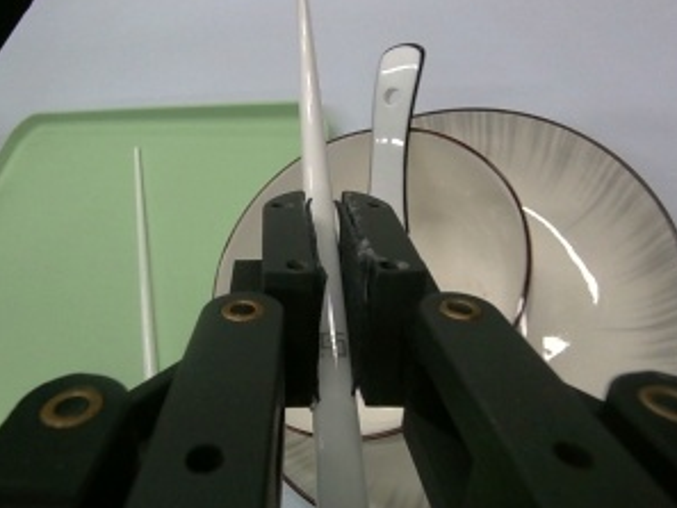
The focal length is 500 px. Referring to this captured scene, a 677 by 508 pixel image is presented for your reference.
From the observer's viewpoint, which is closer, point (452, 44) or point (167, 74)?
point (452, 44)

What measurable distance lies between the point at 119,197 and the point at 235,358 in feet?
1.121

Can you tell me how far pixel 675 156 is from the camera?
218 mm

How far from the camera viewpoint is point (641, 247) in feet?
0.616

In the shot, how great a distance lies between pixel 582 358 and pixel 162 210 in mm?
265

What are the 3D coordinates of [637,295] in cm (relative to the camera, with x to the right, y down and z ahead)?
(10.7, 1.5, 18.7)

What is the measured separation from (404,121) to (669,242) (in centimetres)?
9.8

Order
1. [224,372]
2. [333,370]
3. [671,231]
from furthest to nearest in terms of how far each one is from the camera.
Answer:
[671,231] → [333,370] → [224,372]

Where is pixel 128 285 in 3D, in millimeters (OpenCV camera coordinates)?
(-139, 21, 316)

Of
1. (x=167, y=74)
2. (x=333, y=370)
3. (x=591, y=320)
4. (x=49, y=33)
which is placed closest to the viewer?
(x=333, y=370)

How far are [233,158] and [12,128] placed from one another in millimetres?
302

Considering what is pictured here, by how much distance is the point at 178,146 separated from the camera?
0.358 metres

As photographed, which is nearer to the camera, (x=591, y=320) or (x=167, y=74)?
(x=591, y=320)

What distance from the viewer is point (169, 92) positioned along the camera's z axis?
0.403m

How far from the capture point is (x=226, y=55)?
1.276 feet

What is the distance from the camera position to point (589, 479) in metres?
0.050

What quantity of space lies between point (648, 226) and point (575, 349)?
0.051 metres

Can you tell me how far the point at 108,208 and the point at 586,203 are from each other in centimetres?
31.7

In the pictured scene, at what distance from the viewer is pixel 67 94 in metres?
0.487

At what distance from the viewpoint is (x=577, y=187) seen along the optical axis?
212mm

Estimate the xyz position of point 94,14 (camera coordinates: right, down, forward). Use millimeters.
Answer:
(-281, -276, 544)

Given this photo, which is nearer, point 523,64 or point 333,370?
point 333,370

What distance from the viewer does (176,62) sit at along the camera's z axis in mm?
418
